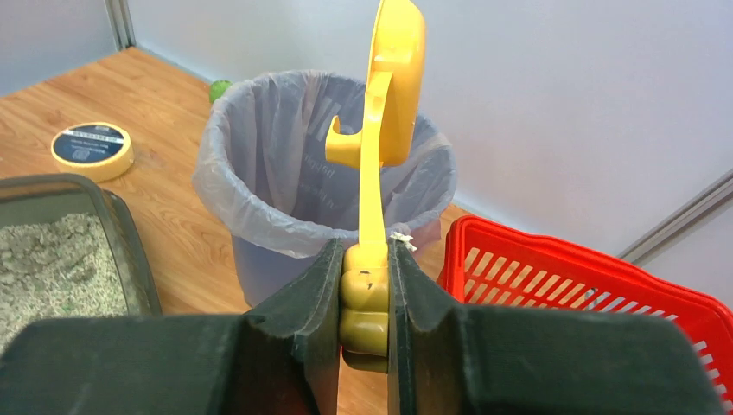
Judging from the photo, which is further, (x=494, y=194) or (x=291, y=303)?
(x=494, y=194)

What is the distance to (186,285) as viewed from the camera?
51.4cm

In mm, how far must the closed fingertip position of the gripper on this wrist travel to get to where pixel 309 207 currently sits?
379

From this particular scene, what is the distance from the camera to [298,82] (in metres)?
0.427

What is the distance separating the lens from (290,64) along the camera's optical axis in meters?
0.745

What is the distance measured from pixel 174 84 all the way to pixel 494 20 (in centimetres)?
65.3

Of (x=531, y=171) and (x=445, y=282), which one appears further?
(x=531, y=171)

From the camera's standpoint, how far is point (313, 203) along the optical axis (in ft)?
1.709

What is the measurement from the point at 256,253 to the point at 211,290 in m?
0.209

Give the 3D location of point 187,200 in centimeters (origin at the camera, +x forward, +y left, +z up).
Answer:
(60.7, 28.8, 0.9)

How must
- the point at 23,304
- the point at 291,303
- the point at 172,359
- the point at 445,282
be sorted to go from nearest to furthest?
the point at 172,359
the point at 291,303
the point at 445,282
the point at 23,304

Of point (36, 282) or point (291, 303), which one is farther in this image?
point (36, 282)

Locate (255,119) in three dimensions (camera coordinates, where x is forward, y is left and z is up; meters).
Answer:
(0.400, 0.116, 0.093)

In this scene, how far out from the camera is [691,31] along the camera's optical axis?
479 mm

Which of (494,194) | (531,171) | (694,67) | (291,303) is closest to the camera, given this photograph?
(291,303)

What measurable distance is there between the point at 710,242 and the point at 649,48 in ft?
1.015

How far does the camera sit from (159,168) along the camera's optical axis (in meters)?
0.638

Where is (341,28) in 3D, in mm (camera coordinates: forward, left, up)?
(662, 39, 316)

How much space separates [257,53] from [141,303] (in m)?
0.553

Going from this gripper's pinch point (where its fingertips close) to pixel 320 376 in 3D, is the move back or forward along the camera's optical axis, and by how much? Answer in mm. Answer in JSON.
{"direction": "back", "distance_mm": 66}

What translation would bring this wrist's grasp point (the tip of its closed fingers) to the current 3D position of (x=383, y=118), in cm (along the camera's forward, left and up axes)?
(5.0, -1.2, 6.4)

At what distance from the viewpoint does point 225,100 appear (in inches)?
14.21

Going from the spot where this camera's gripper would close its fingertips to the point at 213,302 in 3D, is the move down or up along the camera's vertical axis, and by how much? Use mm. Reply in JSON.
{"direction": "down", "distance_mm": 116}

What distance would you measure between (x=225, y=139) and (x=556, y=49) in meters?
0.499

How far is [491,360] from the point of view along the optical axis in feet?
0.113

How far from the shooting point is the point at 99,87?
0.734 meters

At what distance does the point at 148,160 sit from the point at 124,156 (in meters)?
0.048
